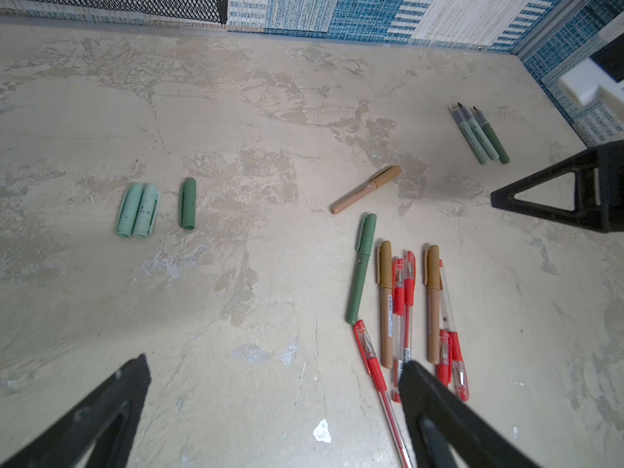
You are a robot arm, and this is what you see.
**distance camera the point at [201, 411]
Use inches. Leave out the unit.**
9

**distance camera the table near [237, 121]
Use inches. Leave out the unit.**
14

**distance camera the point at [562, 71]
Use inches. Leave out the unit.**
28

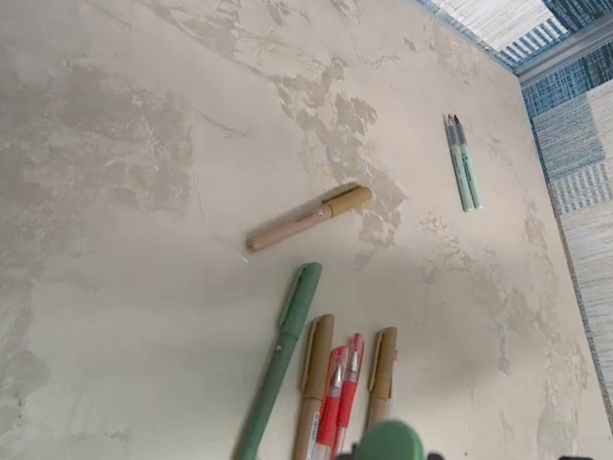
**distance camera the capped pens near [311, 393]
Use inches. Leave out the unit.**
12

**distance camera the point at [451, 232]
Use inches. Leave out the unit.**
20

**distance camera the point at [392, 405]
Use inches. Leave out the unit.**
14

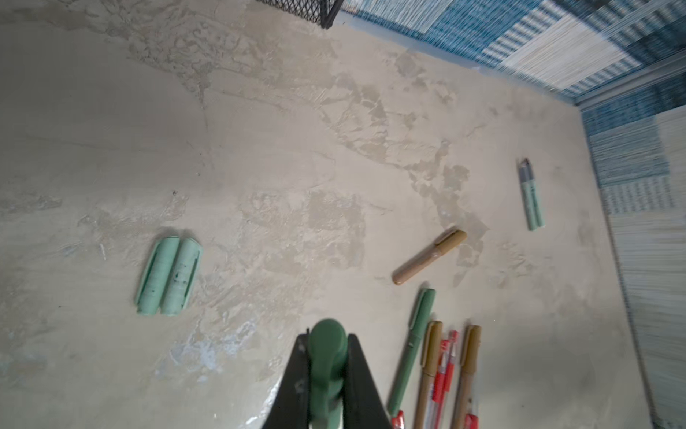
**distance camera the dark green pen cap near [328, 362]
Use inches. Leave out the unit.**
3

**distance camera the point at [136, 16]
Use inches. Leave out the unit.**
8

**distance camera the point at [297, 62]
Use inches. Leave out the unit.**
11

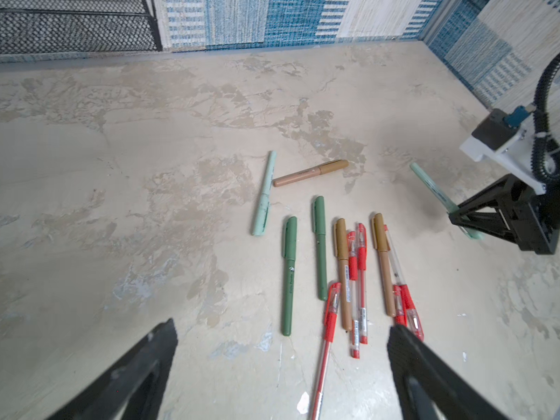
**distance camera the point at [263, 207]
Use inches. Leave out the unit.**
13

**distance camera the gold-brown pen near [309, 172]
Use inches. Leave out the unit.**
15

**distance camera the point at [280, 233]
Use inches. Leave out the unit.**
13

